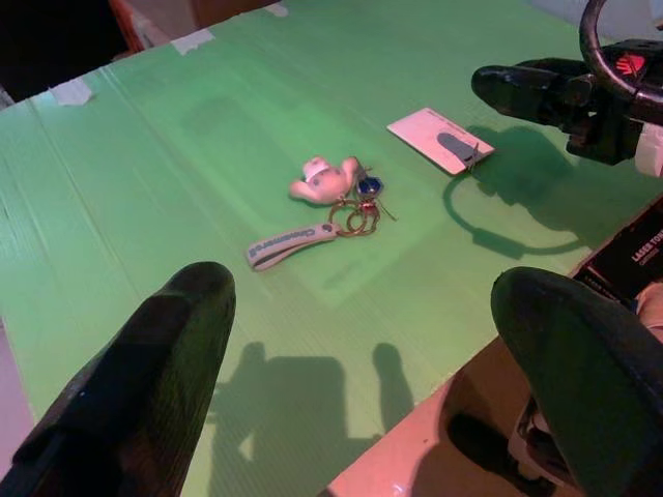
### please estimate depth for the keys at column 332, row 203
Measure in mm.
317mm from the camera.

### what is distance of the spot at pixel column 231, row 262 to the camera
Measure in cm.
30cm.

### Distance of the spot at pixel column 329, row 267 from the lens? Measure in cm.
29cm or so.

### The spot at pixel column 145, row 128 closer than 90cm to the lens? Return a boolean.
true

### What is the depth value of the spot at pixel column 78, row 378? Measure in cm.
Close to 6cm.

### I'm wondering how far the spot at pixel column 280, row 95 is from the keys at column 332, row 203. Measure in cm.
16cm or so.

